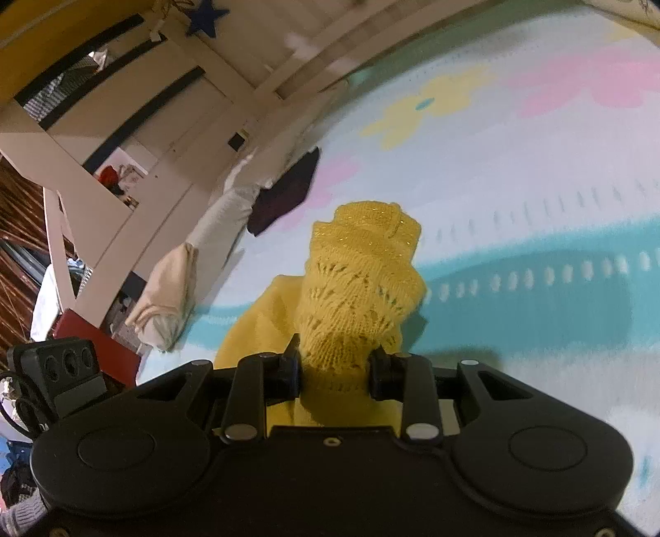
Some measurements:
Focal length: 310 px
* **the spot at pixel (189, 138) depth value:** 100.7 centimeters.
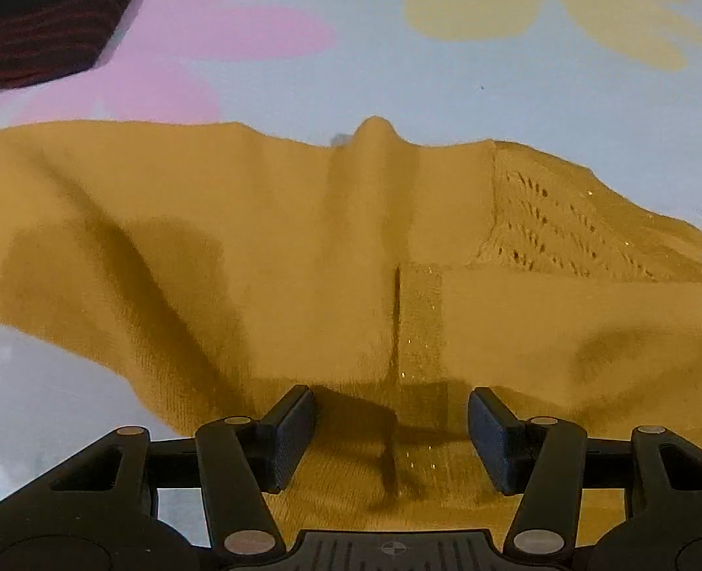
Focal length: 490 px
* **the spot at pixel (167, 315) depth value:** 16.7 centimeters.
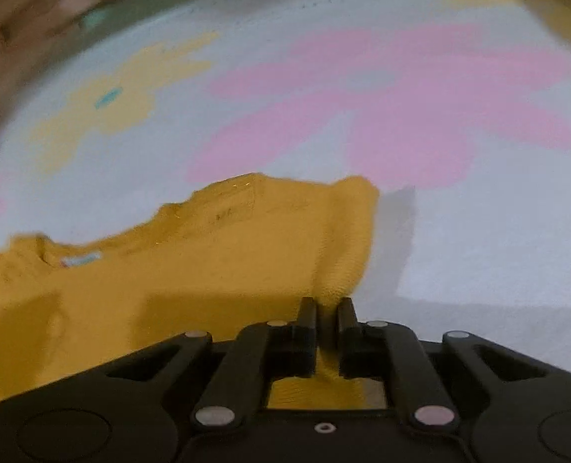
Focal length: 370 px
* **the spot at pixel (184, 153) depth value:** 25.3 centimeters.
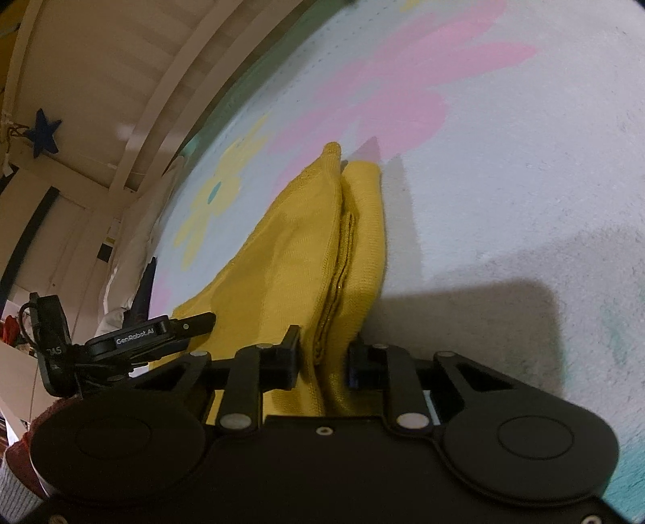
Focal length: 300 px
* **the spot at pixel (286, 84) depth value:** 44.2 centimeters.
